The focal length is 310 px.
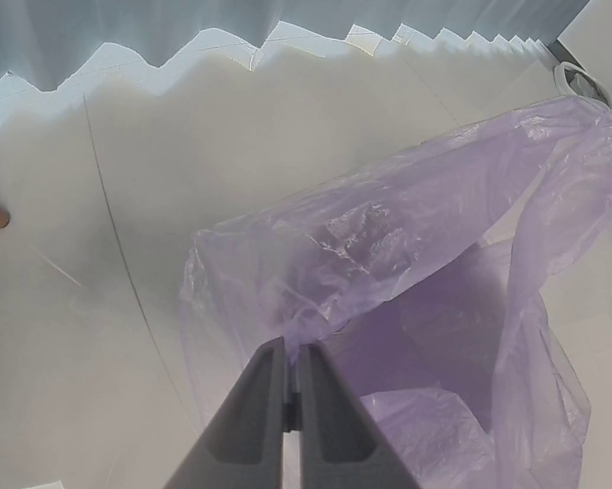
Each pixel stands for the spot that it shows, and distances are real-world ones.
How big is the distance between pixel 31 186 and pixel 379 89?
0.732 m

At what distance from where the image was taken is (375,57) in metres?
0.711

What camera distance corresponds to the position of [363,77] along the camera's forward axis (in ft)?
2.175

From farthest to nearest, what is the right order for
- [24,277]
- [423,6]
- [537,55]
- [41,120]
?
1. [537,55]
2. [423,6]
3. [41,120]
4. [24,277]

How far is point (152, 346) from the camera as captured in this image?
14.41 inches

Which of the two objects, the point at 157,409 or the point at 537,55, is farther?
the point at 537,55

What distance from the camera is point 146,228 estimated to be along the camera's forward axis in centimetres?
40.7

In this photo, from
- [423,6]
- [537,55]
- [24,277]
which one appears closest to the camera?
[24,277]

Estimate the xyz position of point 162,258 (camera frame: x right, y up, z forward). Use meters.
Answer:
(-0.197, -0.024, 0.403)

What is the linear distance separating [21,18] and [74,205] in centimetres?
28.0

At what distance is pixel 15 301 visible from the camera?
313 mm

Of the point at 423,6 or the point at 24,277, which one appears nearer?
the point at 24,277

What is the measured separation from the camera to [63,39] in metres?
0.324

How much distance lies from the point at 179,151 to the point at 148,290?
226mm

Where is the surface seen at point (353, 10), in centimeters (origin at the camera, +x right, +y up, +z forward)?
(11.8, 51.5, 56.2)

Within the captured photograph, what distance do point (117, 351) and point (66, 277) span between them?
4.81 inches

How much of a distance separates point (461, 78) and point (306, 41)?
52.2 cm

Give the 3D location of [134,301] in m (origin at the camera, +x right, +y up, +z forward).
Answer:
(-0.223, -0.082, 0.374)

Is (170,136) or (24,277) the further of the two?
(170,136)

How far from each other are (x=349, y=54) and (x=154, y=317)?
0.719 m

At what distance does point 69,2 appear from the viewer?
28.7 centimetres

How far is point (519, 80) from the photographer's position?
0.983 meters

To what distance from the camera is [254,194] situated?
0.478 meters
